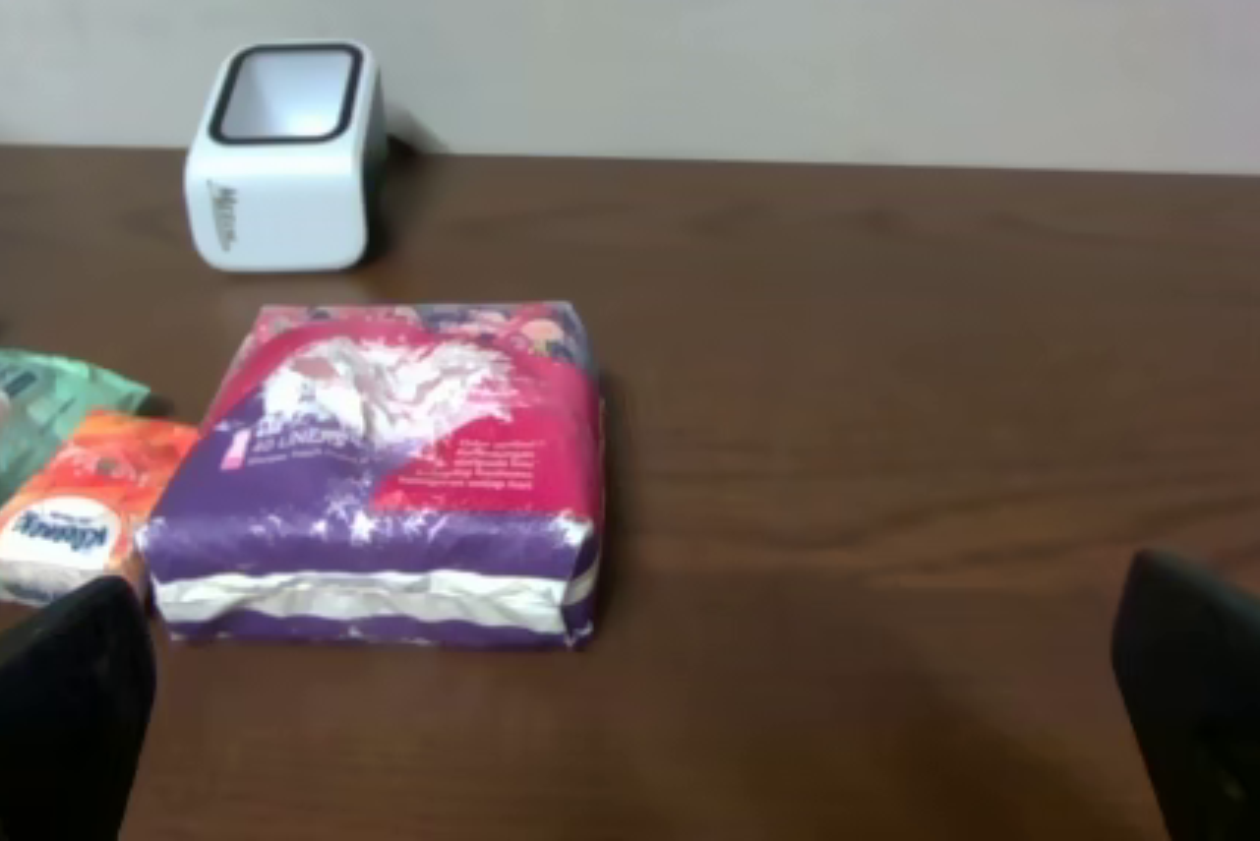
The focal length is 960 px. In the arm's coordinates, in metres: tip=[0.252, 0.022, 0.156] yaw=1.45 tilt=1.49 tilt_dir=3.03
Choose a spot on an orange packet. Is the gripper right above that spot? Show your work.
Orange packet: at (54, 541)
Going straight down, the gripper lands: below the image
Error right in the image ≈ -0.172 m
Error up in the image ≈ 0.147 m
Image right, in the arm's axes = (cos(yaw), sin(yaw)) = (cos(1.45), sin(1.45)) = (0.121, 0.993)
Image up, in the arm's axes = (-sin(yaw), cos(yaw)) = (-0.993, 0.121)
Move = error right × image right + error up × image up = -0.172 × (0.121, 0.993) + 0.147 × (-0.993, 0.121) = (-0.167, -0.153) m
Target = tip + move = (0.252, 0.022) + (-0.167, -0.153) = (0.085, -0.131) m
Length of the move = √((-0.167)² + (-0.153)²) = 0.226 m
Lined up (within 0.02 m)? 0.226 ≥ 0.02, so no
